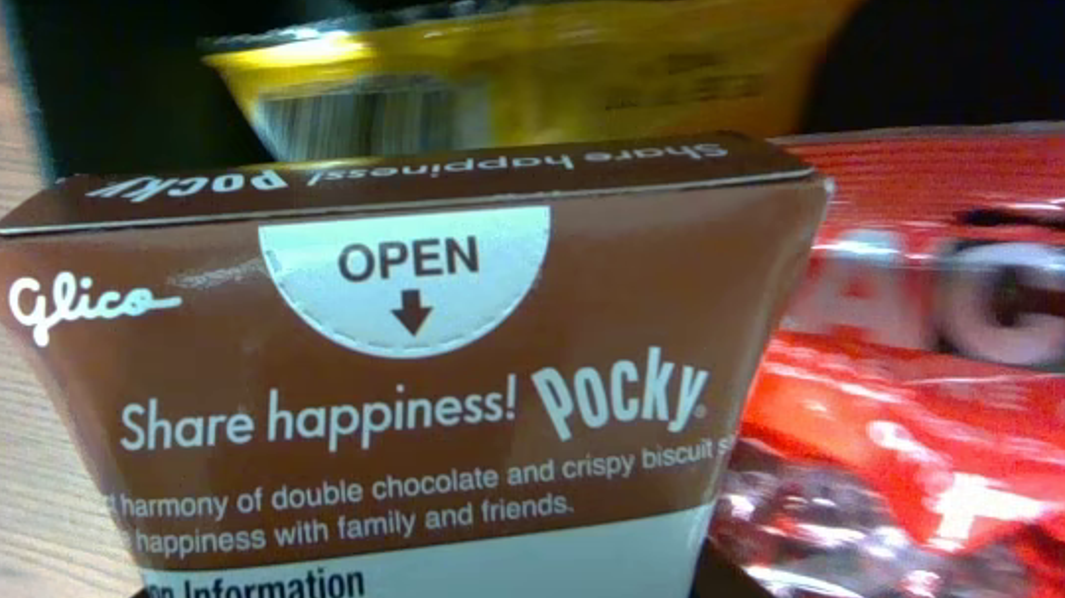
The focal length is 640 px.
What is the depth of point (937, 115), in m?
0.125
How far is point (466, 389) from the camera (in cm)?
5.3
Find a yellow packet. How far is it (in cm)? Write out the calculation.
Location: (559, 68)
Endpoints: (229, 86), (822, 55)
Size in pixels = sqrt((822 - 229)^2 + (86 - 55)^2) = 594 px
Physical size ≈ 10.1 cm
Distance = focal length * physical size / size in pixels = 640 * 10.1 / 594 = 10.9 cm
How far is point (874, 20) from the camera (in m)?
0.119
